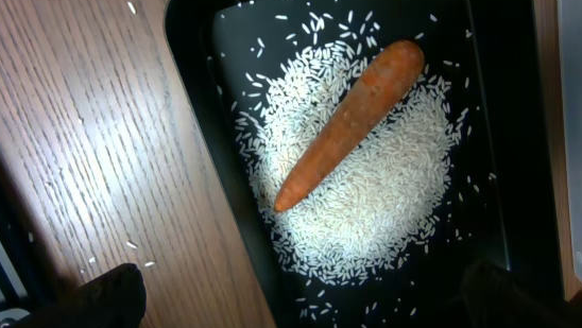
- Give a pixel on the wooden table, and its distance along the optical axis in inches.
= [66, 126], 8.4 in
- Do you have the black tray in sight?
= yes
- Locate a small orange carrot and estimate the distance from the camera (inches).
= [347, 126], 7.8 in
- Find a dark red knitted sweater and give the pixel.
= not found
